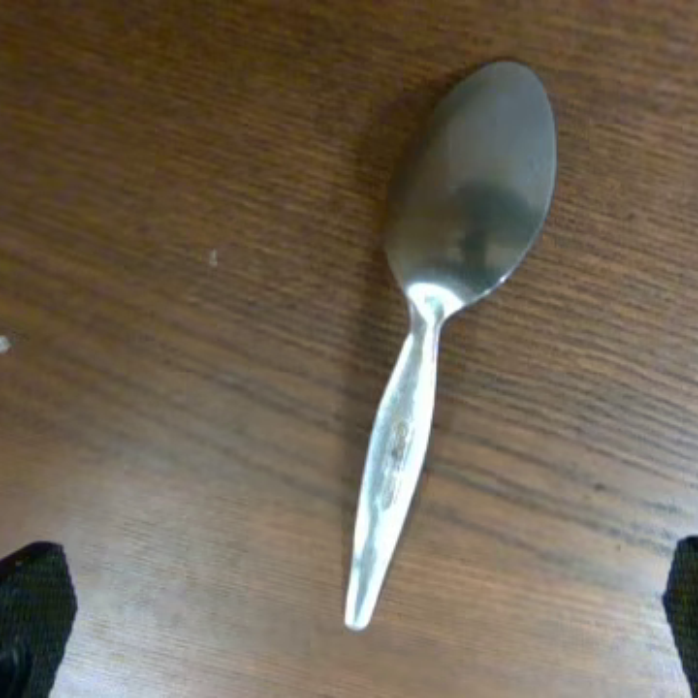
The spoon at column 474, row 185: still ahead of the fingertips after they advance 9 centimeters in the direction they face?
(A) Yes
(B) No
(B) No

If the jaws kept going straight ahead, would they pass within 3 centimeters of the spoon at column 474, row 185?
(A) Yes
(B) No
(B) No

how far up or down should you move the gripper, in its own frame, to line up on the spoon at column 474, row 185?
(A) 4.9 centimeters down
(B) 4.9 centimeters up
(B) 4.9 centimeters up

